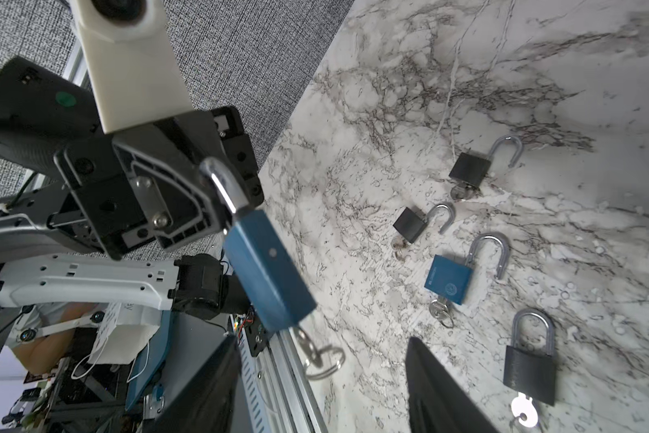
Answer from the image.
Scanning the image from left to right, would you reach the blue padlock near (448,276) before or after the gripper? Return JSON. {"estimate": "after"}
After mirroring the image left-to-right, which would appear higher, the dark padlock near (530,370) or the blue padlock near (448,276)? Return JSON. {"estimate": "the blue padlock"}
Were the photo printed and hung upside down on a wall, which of the dark padlock near (530,370) or the blue padlock near (448,276) would be seen nearer the floor? Return JSON. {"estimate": "the blue padlock"}
